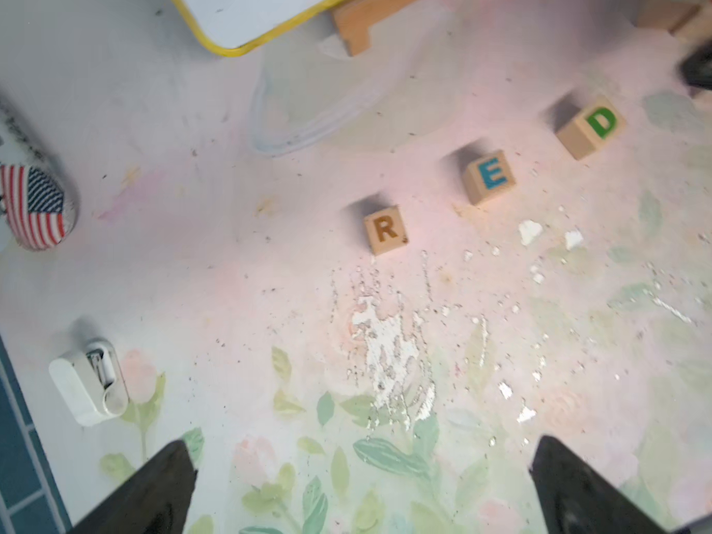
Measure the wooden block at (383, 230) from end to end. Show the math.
Real size ≈ 2.9 cm
Endpoints: (367, 236), (403, 224)
Size in pixels = √((403 − 367)² + (236 − 224)²) = 38 px
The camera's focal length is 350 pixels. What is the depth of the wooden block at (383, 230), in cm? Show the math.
Distance = focal length × real size / size in pixels = 350 × 2.9 / 38 = 26.7 cm
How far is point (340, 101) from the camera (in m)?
0.312
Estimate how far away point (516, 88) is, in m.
0.298
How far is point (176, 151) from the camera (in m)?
0.326
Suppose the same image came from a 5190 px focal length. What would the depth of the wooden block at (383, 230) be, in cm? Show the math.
Distance = focal length × real size / size in pixels = 5190 × 2.9 / 38 = 396.1 cm
